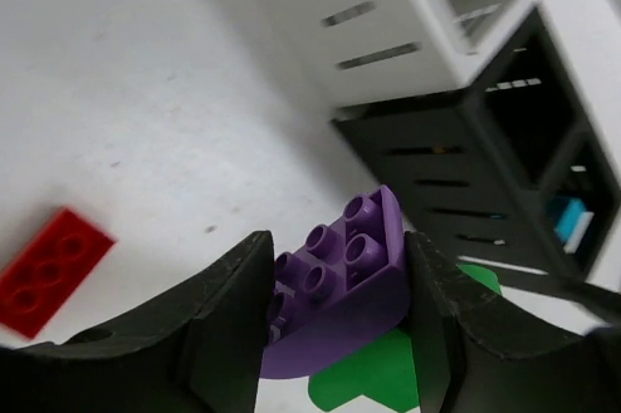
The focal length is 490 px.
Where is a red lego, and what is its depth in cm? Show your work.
Location: (29, 291)
Edges: (21, 254), (68, 295)
Apparent size = sqrt((68 - 21)^2 + (295 - 254)^2) = 62 px
Actual size: about 3.1 cm
Depth = focal length * actual size / apparent size = 490 * 3.1 / 62 = 24.5 cm
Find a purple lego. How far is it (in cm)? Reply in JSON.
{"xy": [342, 294], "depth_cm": 12.9}
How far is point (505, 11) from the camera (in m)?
0.296
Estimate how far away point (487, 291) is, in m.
0.095
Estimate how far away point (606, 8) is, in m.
0.635
